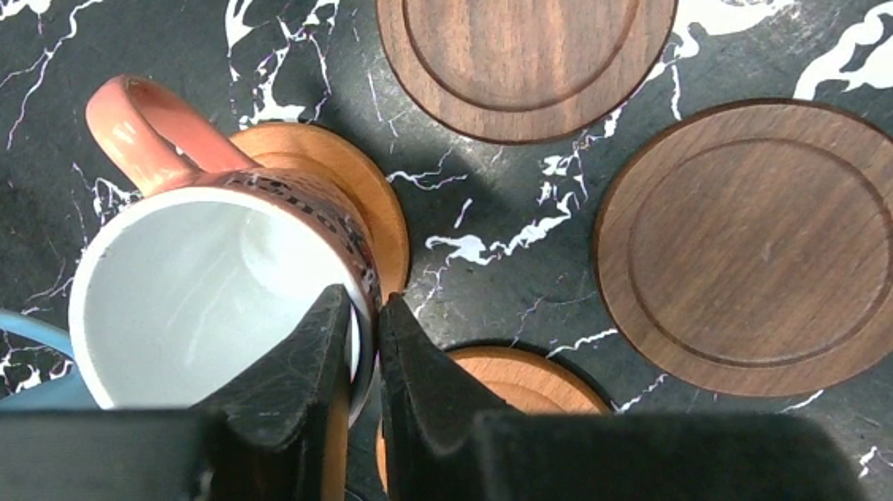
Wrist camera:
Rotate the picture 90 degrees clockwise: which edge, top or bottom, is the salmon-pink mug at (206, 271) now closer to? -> top
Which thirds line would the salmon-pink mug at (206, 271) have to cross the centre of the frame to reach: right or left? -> right
